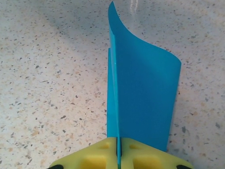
Side of the paper plane at (142, 94) with respect to the end effector: left or right?
right

